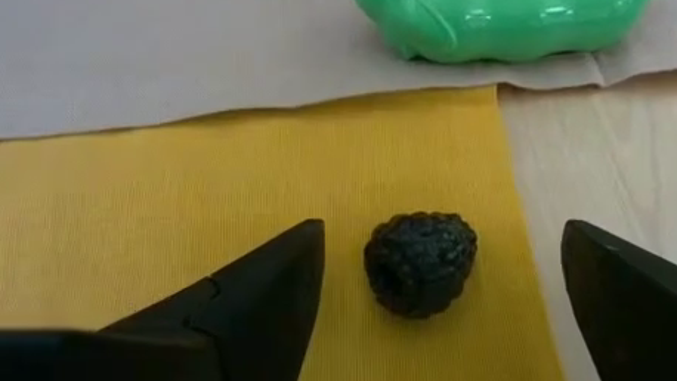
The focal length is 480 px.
Q1. If the robot turns its camera a little to the left, does the green pea pod move toward the middle of the view?
A1. No.

Q2. Which image direction, right or left, takes a centred tool toward the green pea pod?
A2. Right.

